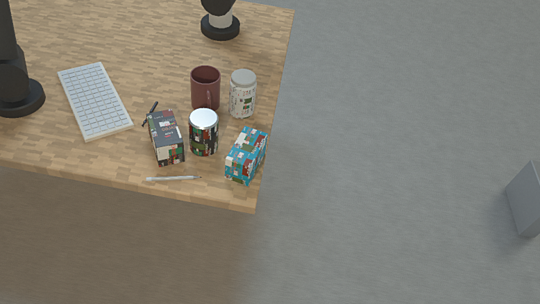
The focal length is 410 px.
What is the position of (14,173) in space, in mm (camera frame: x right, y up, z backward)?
(-1096, -91, -1714)

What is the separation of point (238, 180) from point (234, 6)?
0.836m

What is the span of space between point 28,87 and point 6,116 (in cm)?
9.4

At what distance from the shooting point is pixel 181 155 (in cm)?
101.8

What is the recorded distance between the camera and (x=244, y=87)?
1.076 metres

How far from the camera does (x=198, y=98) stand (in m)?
1.125

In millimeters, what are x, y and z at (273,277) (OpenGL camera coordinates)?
(14, -476, -1547)

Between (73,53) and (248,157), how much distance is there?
2.354 feet

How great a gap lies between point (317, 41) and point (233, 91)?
1.667m

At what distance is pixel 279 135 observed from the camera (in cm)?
204.0

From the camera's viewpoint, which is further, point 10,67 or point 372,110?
point 372,110

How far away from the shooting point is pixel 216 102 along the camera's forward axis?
45.40 inches

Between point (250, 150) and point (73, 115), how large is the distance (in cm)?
51.1

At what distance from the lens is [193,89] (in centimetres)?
111.5

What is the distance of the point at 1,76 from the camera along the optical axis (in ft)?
3.211

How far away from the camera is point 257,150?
99.3 centimetres

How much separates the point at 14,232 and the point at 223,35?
1.095 metres

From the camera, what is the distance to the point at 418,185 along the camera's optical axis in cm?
193.0

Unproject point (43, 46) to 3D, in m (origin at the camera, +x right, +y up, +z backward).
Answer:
(-0.722, 0.337, -1.280)
